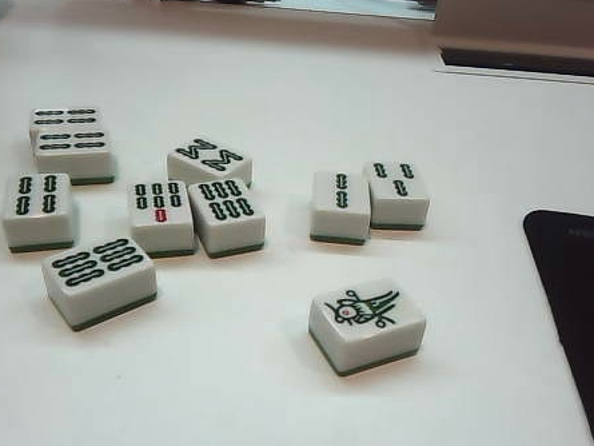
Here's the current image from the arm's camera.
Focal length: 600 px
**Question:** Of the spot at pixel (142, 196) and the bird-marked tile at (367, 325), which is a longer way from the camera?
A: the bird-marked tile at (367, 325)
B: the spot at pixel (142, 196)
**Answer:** B

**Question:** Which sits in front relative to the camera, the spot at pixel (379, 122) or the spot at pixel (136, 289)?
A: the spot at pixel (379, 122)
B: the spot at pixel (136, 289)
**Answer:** B

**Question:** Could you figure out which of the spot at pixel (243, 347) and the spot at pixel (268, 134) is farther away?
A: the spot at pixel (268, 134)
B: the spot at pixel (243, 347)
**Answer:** A

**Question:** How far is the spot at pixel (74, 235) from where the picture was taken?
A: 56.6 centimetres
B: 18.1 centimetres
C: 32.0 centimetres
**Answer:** C

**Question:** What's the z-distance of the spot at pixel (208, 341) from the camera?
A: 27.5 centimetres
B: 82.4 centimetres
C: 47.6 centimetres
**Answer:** A

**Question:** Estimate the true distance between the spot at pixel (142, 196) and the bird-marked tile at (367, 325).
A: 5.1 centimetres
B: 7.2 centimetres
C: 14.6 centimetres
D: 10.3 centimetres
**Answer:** C

